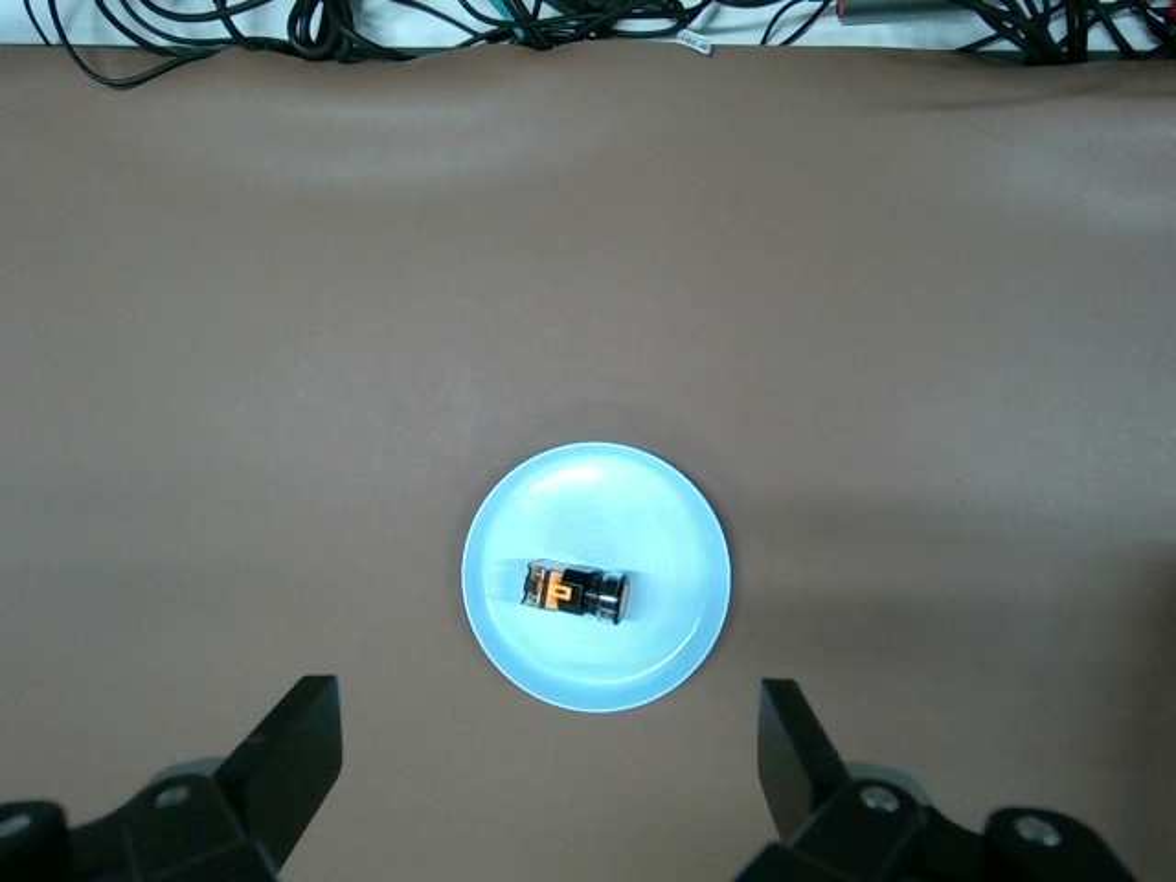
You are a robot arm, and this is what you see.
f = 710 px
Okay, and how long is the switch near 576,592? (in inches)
About 2.7 inches, I think.
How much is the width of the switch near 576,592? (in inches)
About 1.2 inches, judging by the image.
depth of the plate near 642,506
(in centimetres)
The camera is 50.1 centimetres from the plate near 642,506.
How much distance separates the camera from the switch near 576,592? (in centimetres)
Somewhere near 47.2 centimetres.
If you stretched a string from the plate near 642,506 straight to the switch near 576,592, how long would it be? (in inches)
Just about 3.0 inches.
